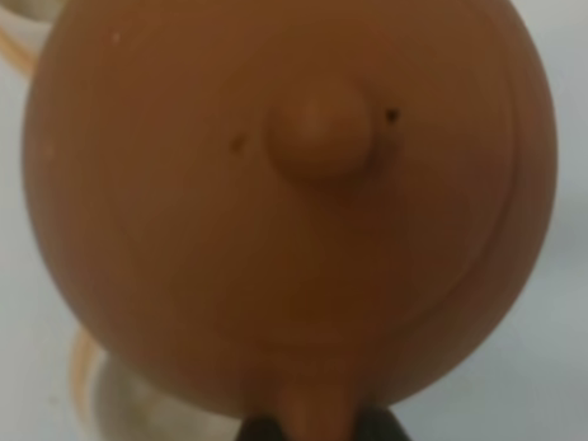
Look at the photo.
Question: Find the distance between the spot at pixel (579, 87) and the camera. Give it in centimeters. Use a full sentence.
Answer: The spot at pixel (579, 87) appears at a camera distance of 32.6 cm.

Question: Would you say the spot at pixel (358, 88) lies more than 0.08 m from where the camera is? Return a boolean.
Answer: true

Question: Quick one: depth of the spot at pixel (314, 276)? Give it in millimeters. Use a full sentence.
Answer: The camera sees the spot at pixel (314, 276) at a depth of 136 mm.

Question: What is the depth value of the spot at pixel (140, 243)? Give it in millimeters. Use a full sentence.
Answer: In this image, the depth of the spot at pixel (140, 243) is roughly 134 mm.

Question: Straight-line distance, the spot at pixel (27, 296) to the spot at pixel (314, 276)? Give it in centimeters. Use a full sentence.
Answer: The vector from the spot at pixel (27, 296) to the spot at pixel (314, 276) has a length of 18.3 cm.

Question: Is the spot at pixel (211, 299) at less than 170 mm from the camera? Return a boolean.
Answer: true

